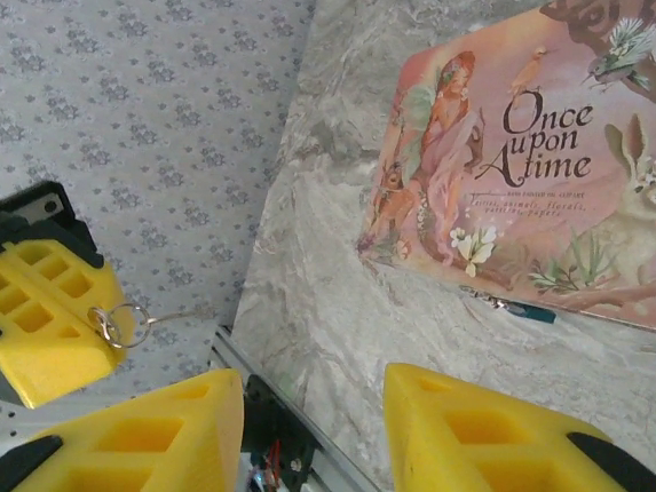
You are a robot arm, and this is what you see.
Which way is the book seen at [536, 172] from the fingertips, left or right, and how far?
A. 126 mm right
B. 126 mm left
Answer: A.
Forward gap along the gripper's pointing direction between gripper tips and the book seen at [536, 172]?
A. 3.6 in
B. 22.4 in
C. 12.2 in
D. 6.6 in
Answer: D.
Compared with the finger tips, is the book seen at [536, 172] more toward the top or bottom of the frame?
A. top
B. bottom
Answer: A.
